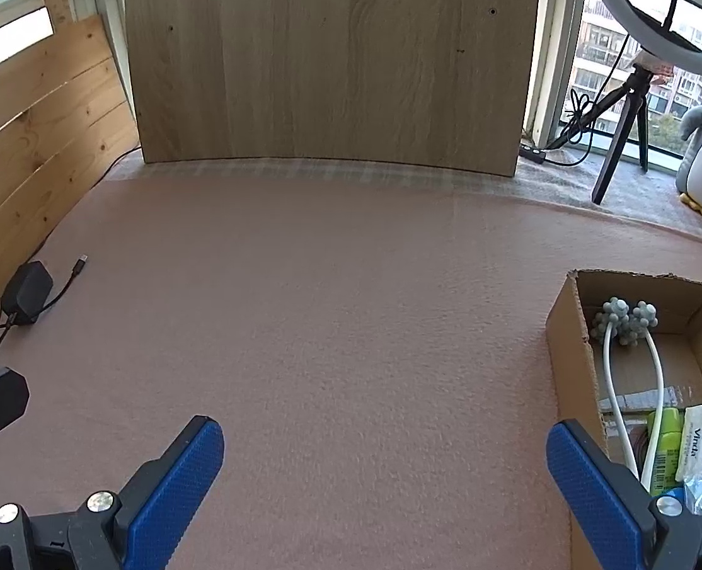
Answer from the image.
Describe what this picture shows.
A gripper with two blue-padded fingers is held over a surface covered in pinkish-brown cloth, with an open cardboard box of items on the right, a black adapter on the left, and a wooden board and a tripod by a window at the back.

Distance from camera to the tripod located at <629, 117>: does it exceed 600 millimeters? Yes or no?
no

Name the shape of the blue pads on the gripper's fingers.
Roughly rectangular, with rounded corners

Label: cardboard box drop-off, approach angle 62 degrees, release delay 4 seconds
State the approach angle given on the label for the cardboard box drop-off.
The approach angle is 62 degrees.

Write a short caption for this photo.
A blue-padded gripper over a cloth-covered surface beside an open box.

